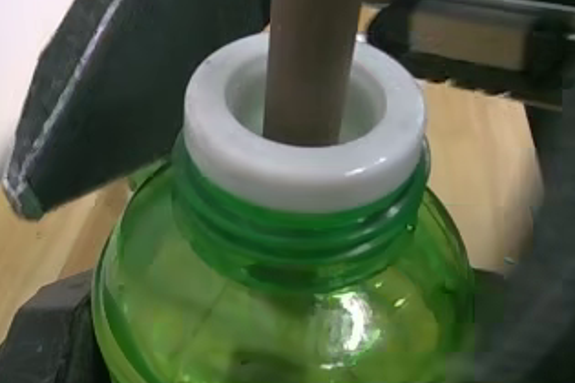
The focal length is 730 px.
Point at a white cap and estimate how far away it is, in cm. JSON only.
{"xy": [274, 175], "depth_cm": 5.7}
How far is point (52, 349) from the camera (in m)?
0.07
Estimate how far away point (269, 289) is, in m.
0.06
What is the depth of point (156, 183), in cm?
7.3
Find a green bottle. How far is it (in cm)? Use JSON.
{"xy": [282, 289], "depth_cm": 6.4}
